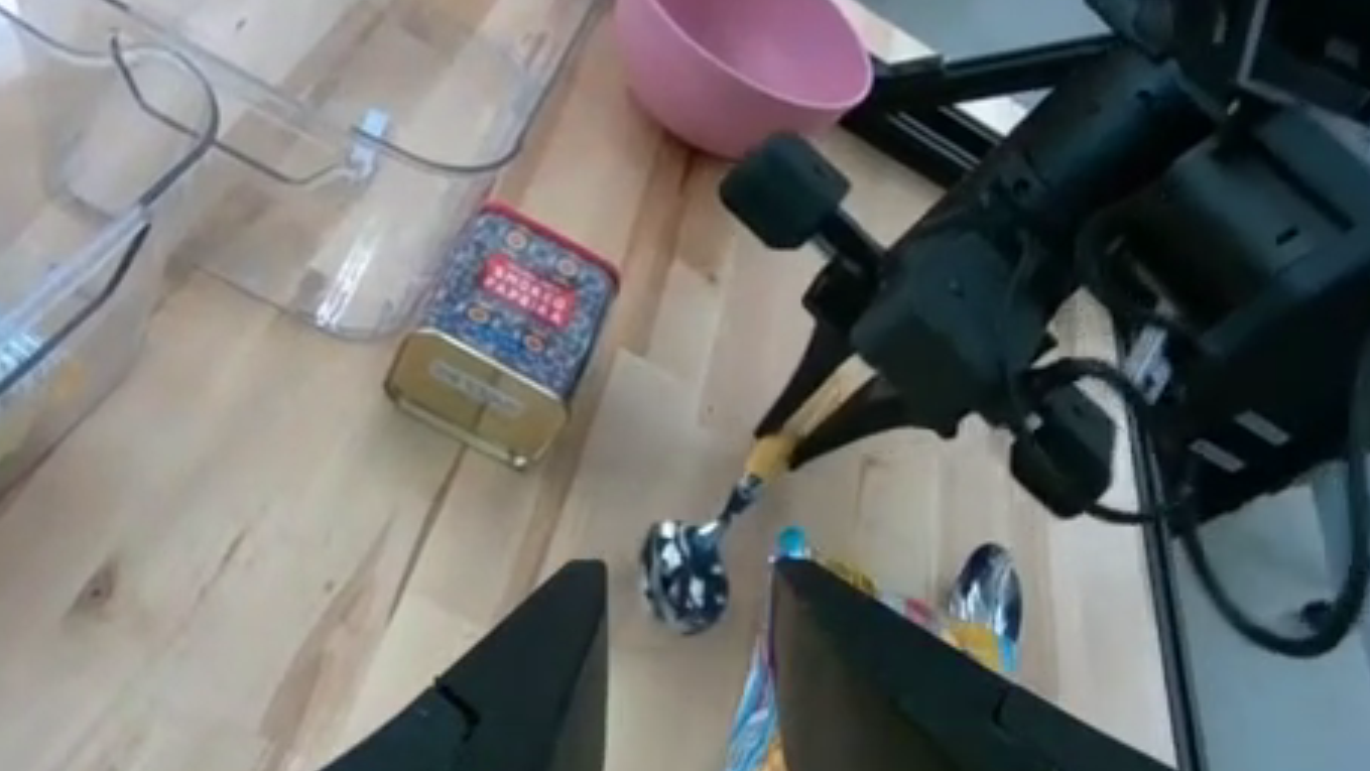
The longest side of the small patterned box seen at [494, 355] is approximately 0.09 meters.
The small patterned box seen at [494, 355] is roughly 0.06 meters across.
The small patterned box seen at [494, 355] appears at a camera distance of 0.35 meters.
